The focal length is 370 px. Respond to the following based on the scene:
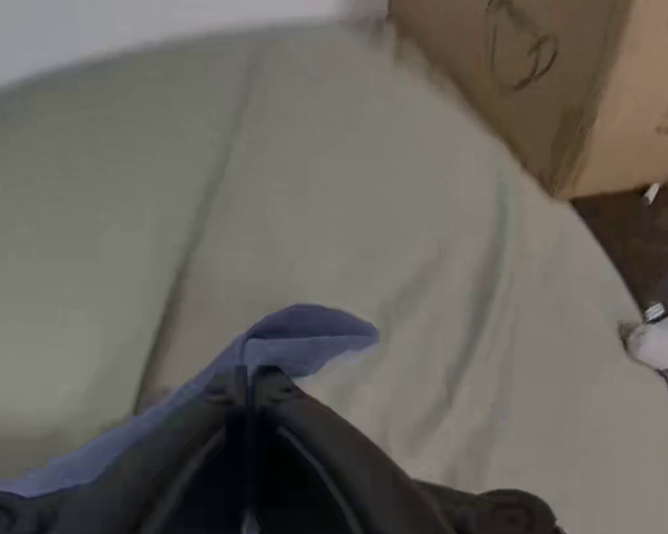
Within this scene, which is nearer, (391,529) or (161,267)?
(391,529)

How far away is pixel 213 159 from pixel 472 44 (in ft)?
1.325

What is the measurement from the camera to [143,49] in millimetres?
605

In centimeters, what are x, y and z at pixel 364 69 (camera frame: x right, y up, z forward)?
(6.0, 30.4, 52.7)

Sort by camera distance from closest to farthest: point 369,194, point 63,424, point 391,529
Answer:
1. point 391,529
2. point 63,424
3. point 369,194

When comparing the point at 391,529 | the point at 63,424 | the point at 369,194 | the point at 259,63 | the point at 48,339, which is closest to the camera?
the point at 391,529

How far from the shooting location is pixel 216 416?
83 millimetres

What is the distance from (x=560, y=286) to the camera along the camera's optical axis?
0.307 meters

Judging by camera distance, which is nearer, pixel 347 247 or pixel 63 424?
pixel 63 424

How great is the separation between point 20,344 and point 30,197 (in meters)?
0.212

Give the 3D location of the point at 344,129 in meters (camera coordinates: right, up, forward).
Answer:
(0.017, 0.162, 0.423)

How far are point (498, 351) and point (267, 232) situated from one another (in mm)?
218

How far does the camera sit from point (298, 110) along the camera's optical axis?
1.464 feet

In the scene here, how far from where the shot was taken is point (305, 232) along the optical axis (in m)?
0.327

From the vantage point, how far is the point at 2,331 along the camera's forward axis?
0.237m

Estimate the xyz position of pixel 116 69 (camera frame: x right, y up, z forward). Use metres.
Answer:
(-0.403, 0.377, 0.548)

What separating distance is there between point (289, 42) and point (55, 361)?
63.3 cm

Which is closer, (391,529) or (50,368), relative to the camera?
(391,529)

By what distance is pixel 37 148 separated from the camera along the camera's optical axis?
396 millimetres

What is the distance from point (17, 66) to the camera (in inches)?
21.45

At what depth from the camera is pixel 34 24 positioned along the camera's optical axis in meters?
0.490

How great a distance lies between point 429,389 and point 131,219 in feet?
1.001

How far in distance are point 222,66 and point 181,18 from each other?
239mm
